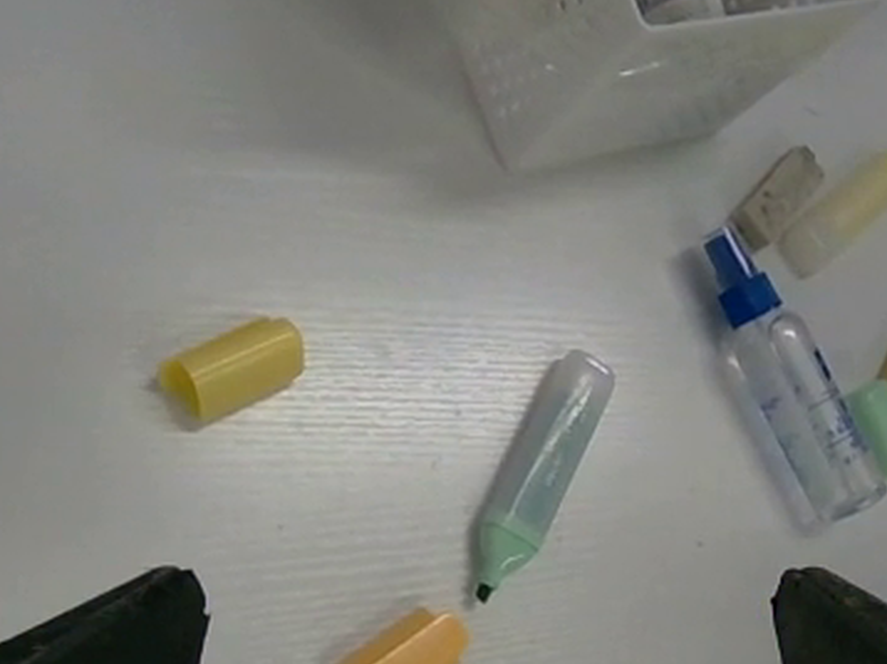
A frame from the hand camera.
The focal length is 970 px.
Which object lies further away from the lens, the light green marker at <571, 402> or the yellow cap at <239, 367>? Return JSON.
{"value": "light green marker"}
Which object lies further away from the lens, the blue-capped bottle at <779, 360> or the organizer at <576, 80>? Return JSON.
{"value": "blue-capped bottle"}
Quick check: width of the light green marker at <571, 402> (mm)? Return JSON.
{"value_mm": 25}
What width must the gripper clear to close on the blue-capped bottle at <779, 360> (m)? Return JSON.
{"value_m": 0.032}
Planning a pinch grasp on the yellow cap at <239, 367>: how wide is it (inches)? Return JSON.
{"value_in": 0.9}
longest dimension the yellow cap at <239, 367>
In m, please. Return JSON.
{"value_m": 0.044}
